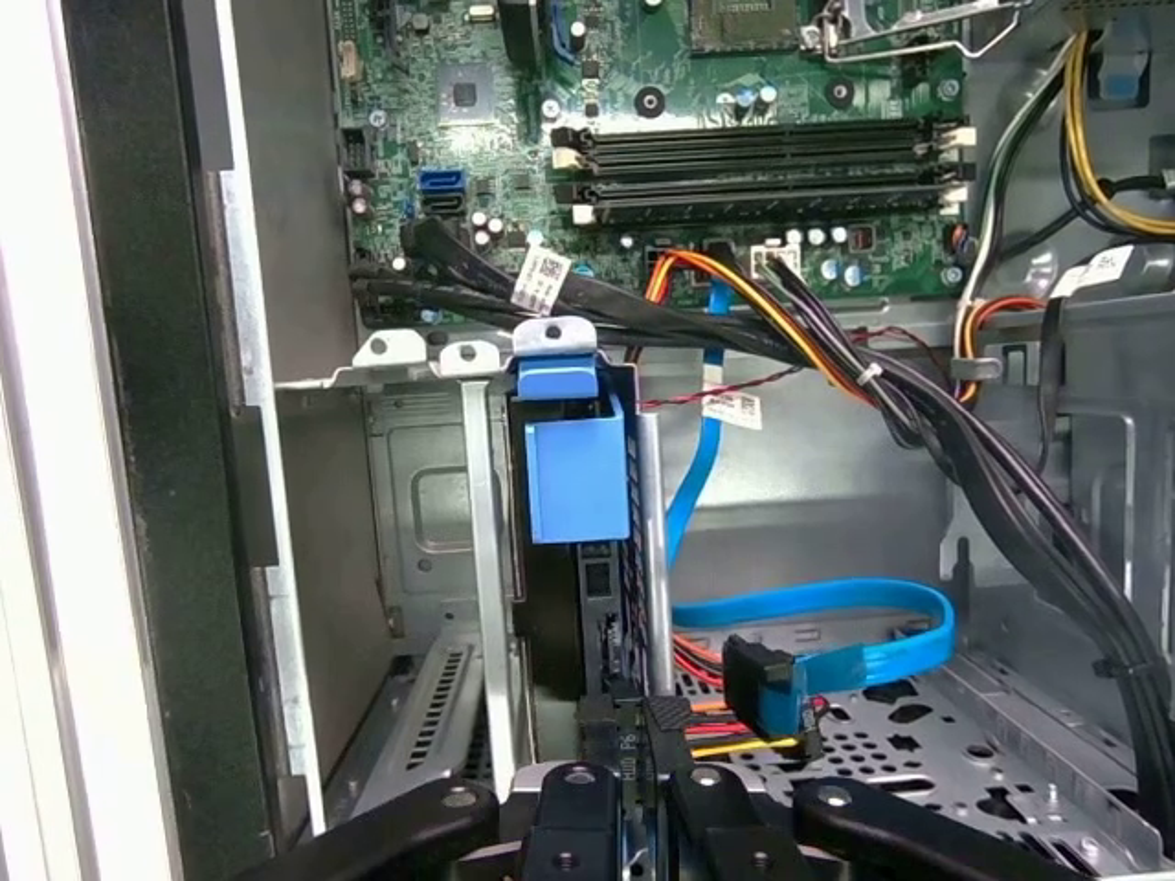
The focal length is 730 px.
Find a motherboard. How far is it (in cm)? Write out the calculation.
Position in the image: (610, 133)
Opposite edges: (342, 150), (962, 150)
Apparent span = 962 - 342 = 620 px
Real span: about 23.9 cm
Depth = focal length * real span / apparent span = 730 * 23.9 / 620 = 28.1 cm
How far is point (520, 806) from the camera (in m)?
0.113
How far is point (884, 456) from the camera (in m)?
0.321
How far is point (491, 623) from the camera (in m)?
0.162
